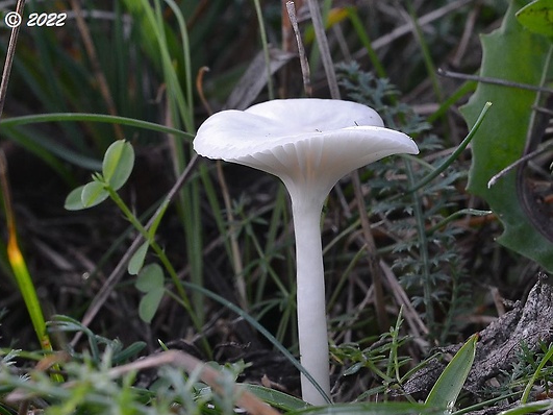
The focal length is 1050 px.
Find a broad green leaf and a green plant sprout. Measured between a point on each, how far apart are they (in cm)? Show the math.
Broad green leaf: at (443, 397), depth ≈ 15.7 cm
Green plant sprout: at (135, 267), depth ≈ 17.6 cm
Offset across the image ≈ 5.1 cm
Depth offset = 17.6 - 15.7 = 1.9 cm
Straight-line distance = √(offset across the image² + depth offset²) = √(5.1² + 1.9²) = 5.4 cm
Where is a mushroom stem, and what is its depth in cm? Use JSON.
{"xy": [310, 304], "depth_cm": 16.7}
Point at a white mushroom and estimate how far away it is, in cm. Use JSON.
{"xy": [306, 180], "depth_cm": 16.7}
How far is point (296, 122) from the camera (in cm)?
17.2
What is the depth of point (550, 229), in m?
0.185
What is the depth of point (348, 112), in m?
0.170
